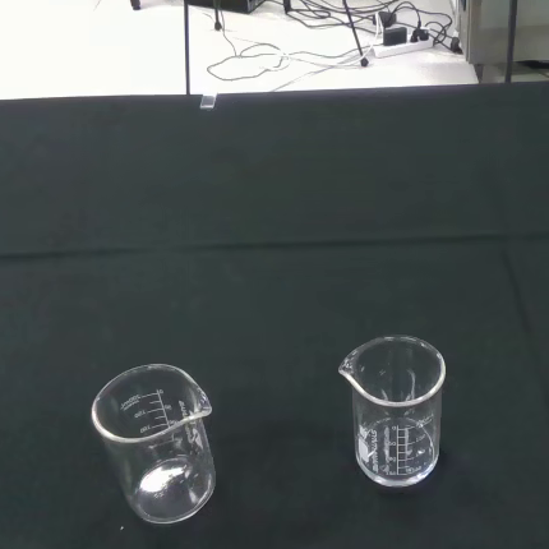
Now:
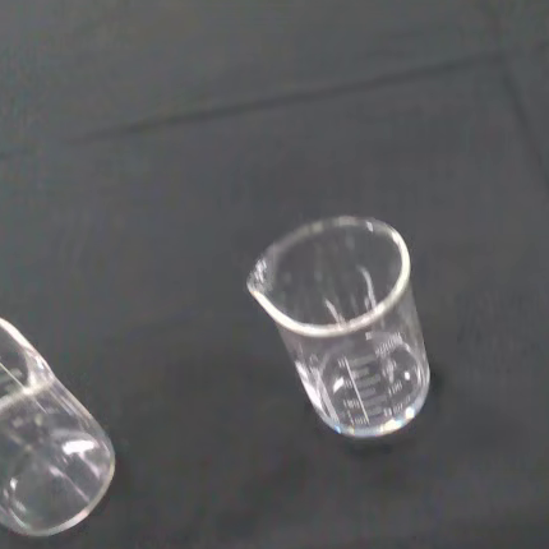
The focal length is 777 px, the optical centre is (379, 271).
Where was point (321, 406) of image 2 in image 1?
[367, 459]
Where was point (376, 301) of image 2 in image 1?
[415, 393]
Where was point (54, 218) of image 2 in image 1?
[169, 305]
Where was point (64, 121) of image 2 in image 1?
[177, 234]
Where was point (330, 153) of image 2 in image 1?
[376, 288]
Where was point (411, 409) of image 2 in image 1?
[424, 471]
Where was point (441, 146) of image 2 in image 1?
[457, 295]
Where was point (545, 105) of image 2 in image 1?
[533, 278]
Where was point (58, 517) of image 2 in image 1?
[172, 512]
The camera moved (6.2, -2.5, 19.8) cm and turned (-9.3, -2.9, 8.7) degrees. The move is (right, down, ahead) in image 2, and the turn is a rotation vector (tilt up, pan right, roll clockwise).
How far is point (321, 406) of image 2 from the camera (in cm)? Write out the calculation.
Same point in image 1: (367, 459)
Lens distortion: small
With the camera's turn undone = (367, 459) rotated by (9.3, 2.9, -8.7) degrees = (425, 327)
Disparity in x = 425 - 321 = 104 px
Pixels from centre = 425 - 379 = 46 px
Depth = (focal length * move right - pixels from centre * move ahead) / disparity = (777 * 6.2 - 46 * 19.8) / 104 = (4817.4 - 910.8) / 104 = 3906.6 / 104 = 37.6 cm
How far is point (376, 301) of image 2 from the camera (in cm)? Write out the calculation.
Same point in image 1: (415, 393)
Lens distortion: small
With the camera's turn undone = (415, 393) rotated by (9.3, 2.9, -8.7) degrees = (462, 257)
Disparity in x = 462 - 376 = 86 px
Pixels from centre = 462 - 379 = 83 px
Depth = (focal length * move right - pixels from centre * move ahead) / disparity = (777 * 6.2 - 83 * 19.8) / 86 = (4817.4 - 1643.4) / 86 = 3174 / 86 = 36.9 cm
